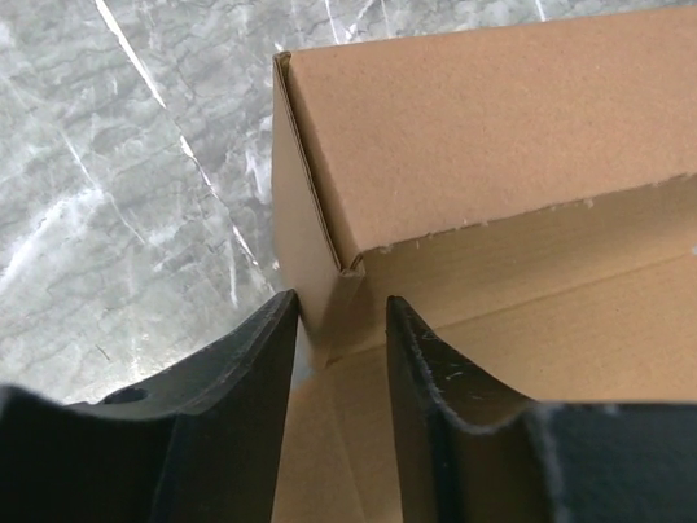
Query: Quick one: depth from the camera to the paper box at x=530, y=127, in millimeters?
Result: 103 mm.
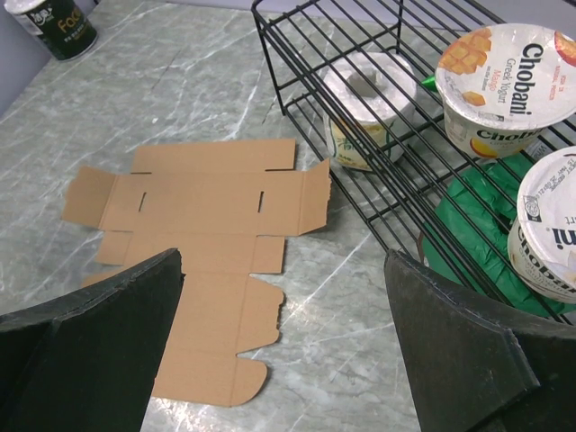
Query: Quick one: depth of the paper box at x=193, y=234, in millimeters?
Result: 460 mm.
